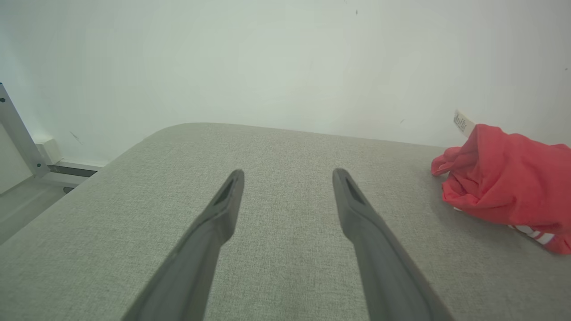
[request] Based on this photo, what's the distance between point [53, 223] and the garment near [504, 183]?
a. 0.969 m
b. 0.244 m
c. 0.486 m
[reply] c. 0.486 m
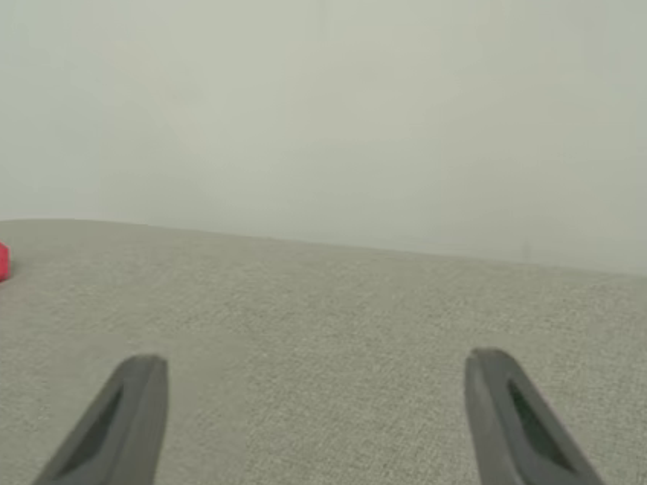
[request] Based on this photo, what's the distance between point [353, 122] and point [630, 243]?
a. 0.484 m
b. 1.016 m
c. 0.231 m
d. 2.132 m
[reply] c. 0.231 m
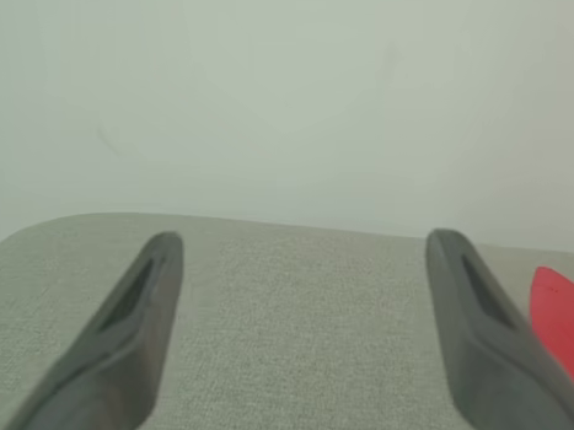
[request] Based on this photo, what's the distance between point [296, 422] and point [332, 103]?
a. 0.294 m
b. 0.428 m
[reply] b. 0.428 m
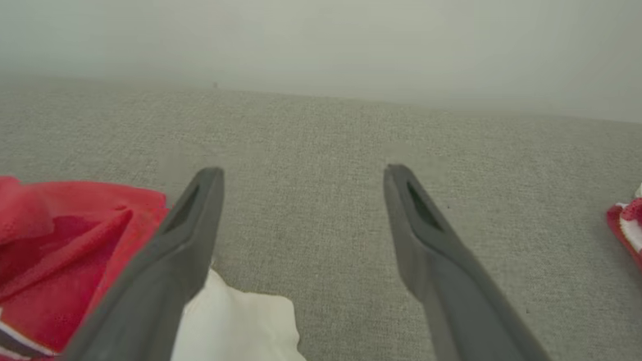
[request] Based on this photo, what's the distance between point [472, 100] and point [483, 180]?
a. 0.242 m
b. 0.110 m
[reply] a. 0.242 m
